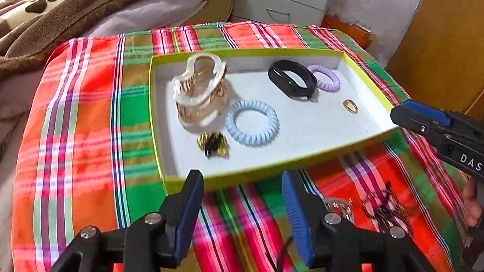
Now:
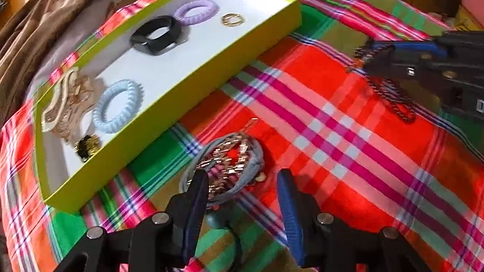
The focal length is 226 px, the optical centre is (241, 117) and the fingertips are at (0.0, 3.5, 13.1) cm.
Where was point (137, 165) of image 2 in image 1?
[265, 185]
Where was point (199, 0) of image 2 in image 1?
[327, 69]
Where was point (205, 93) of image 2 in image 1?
[330, 158]
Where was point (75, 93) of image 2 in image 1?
[219, 85]
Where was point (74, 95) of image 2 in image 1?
[219, 87]
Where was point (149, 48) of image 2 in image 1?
[291, 89]
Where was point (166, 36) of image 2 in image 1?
[307, 89]
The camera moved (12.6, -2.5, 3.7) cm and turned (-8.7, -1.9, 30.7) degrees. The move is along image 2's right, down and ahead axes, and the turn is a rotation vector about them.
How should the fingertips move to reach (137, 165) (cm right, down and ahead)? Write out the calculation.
Match in image 1: (265, 185)
Lens distortion: too large to triangulate
Estimated depth ~ 15.6 cm
Right of the camera ~ -7.9 cm
Down from the camera ~ 3.6 cm
From the fingertips = (right, down, depth) - fingertips = (-7.9, 3.6, 15.6) - (0.0, 3.5, 13.1) = (-7.9, 0.1, 2.5) cm
Would closing now pinch that exact spot? no
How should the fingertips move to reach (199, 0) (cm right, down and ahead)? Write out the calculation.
Match in image 1: (327, 69)
Lens distortion: too large to triangulate
Estimated depth ~ 25.6 cm
Right of the camera ~ -5.3 cm
Down from the camera ~ -14.9 cm
From the fingertips = (right, down, depth) - fingertips = (-5.3, -14.9, 25.6) - (0.0, 3.5, 13.1) = (-5.3, -18.4, 12.5) cm
Would closing now pinch that exact spot? no
